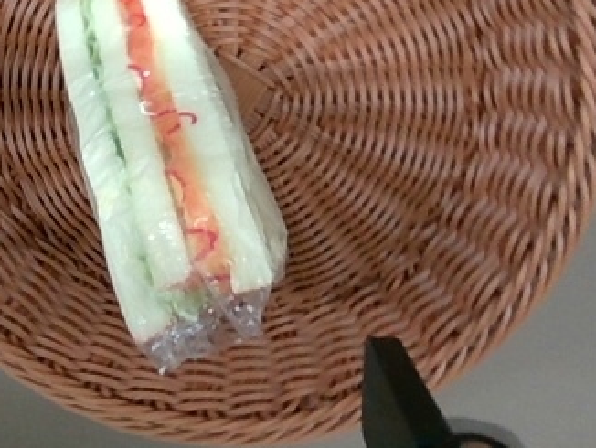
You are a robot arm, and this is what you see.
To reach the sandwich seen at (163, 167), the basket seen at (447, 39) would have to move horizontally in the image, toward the left.
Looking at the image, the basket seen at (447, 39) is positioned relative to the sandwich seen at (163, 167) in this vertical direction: up.
